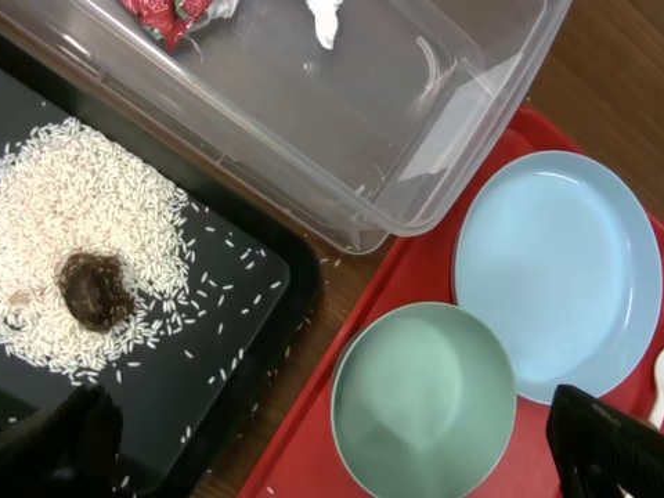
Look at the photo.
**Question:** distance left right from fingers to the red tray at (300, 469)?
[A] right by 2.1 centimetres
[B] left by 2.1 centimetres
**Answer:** [B]

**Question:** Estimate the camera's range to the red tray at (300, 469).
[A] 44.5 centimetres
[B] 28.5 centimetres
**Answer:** [B]

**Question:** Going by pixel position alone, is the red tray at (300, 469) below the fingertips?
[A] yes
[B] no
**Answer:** [A]

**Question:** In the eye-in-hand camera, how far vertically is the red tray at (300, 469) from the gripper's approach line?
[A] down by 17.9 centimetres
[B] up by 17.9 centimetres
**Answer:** [A]

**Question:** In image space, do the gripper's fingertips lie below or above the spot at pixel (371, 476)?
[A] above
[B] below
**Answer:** [A]

